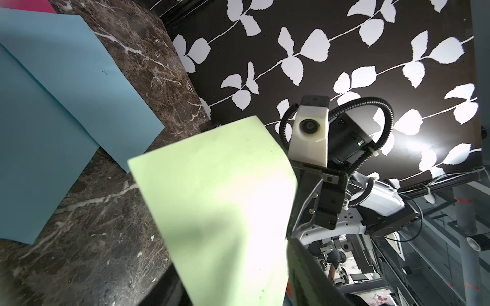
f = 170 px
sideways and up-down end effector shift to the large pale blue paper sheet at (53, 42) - left by 10 inches and up by 4 inches
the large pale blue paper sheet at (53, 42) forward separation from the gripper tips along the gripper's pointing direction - 8 inches
